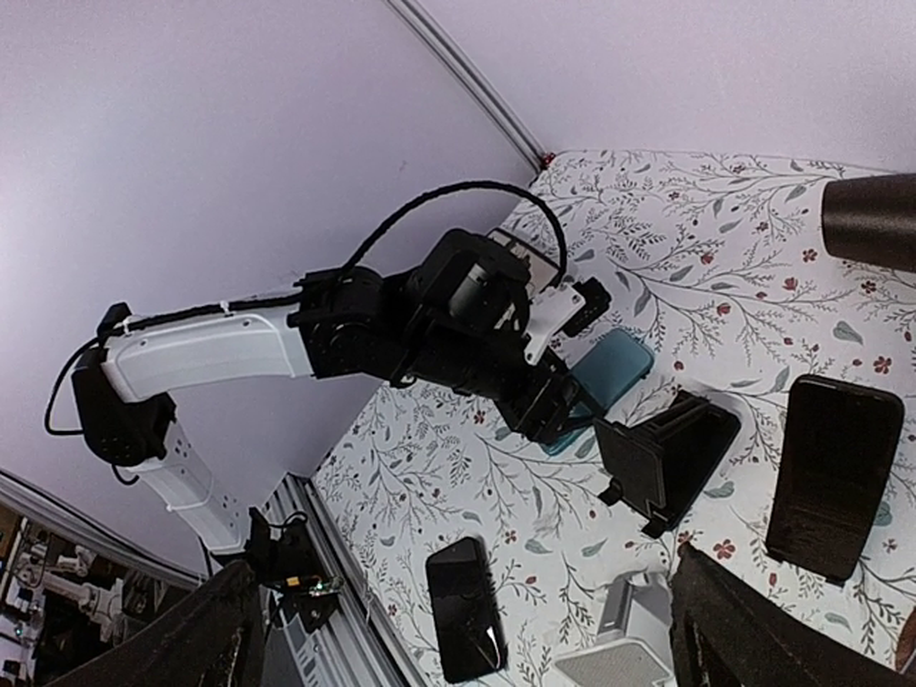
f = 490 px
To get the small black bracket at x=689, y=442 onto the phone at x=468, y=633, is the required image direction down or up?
down
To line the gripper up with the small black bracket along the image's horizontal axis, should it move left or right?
right
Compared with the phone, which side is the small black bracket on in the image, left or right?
right
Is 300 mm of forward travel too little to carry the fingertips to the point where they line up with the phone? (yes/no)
No
